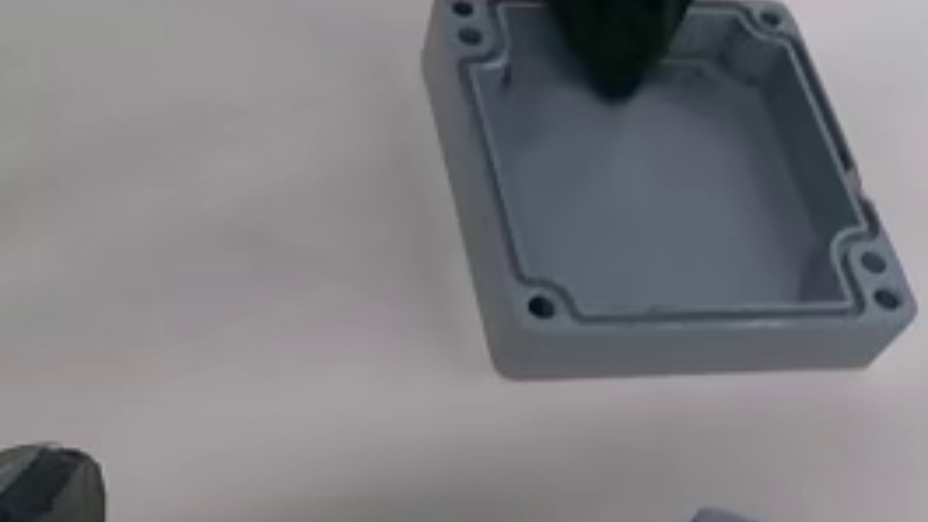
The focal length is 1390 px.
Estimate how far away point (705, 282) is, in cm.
23.1
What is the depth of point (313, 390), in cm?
21.2
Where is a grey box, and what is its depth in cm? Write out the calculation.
Location: (681, 229)
Endpoints: (454, 188), (856, 173)
Apparent size = sqrt((856 - 454)^2 + (188 - 173)^2) = 402 px
Actual size ≈ 7.1 cm
Distance from the camera = focal length * actual size / apparent size = 1390 * 7.1 / 402 = 24.5 cm
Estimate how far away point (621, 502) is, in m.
0.21
